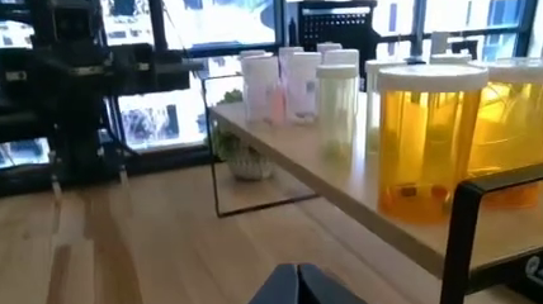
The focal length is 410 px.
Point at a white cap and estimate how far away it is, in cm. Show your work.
Position in the image: (412, 77)
Edge pixels: (378, 78), (487, 78)
Span in the image = 487 - 378 = 109 px
Physical span ≈ 4.5 cm
Distance from the camera = focal length × physical span / span in the image = 410 × 4.5 / 109 = 16.9 cm
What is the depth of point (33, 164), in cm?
70.9
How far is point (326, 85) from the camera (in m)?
0.259
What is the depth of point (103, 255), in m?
0.472
